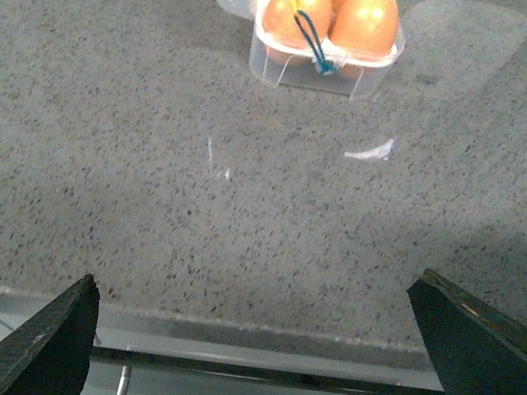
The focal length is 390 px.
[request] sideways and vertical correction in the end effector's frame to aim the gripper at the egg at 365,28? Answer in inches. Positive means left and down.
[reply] -3.3, -1.8
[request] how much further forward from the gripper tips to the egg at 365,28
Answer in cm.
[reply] 18.2
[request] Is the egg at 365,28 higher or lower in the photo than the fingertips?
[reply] higher
